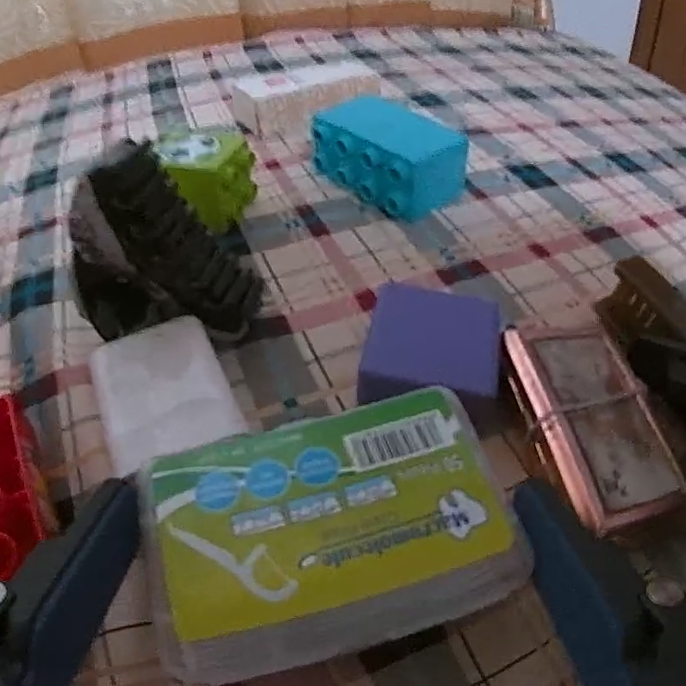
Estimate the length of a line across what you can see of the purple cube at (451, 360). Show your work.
Physical span ≈ 4.1 cm
Opposite edges: (362, 345), (503, 369)
Apparent span = √((503 - 362)² + (369 - 345)²) = 143 px
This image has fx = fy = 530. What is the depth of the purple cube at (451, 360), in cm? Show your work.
Distance from the camera = focal length × physical span / apparent span = 530 × 4.1 / 143 = 15.2 cm
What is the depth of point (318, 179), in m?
0.251
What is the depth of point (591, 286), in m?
0.198
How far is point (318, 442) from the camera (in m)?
0.117
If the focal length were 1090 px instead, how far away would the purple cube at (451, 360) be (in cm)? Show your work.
Distance from the camera = focal length × physical span / apparent span = 1090 × 4.1 / 143 = 31.3 cm
